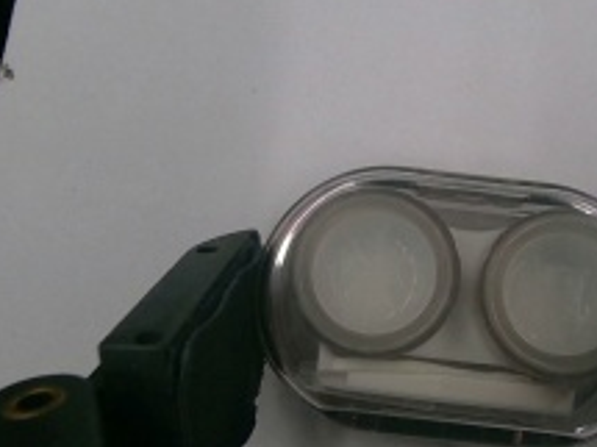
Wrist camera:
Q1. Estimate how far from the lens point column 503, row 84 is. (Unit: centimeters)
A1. 11

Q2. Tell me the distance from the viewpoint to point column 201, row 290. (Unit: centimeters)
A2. 8

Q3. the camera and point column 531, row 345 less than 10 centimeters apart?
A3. Yes.

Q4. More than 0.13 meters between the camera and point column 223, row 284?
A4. No.

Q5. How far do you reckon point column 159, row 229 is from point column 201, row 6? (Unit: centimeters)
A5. 5

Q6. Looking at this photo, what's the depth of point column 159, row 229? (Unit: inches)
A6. 5

